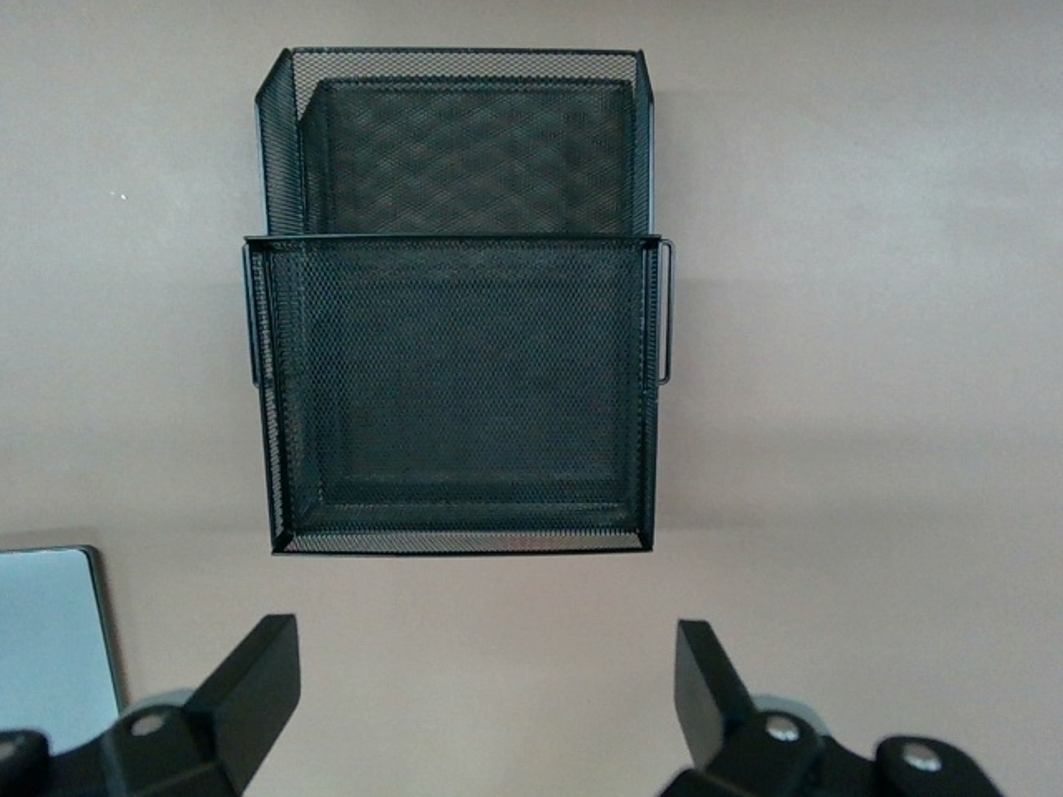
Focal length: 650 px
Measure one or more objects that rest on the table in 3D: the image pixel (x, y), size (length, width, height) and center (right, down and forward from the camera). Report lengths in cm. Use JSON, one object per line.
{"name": "black mesh metal basket", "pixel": [421, 394], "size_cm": [25.5, 20.5, 14.4], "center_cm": [-4.7, -0.9, 47.5]}

